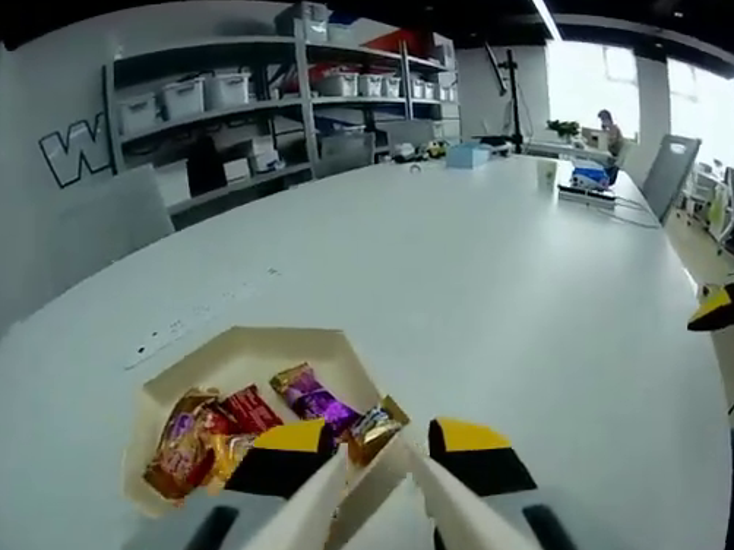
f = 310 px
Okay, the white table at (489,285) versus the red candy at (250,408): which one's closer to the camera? the red candy
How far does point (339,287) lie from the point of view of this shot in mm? about 393 millimetres
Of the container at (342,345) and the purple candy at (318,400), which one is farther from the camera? the container
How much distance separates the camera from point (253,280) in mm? about 444 millimetres
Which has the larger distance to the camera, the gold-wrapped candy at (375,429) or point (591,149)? point (591,149)
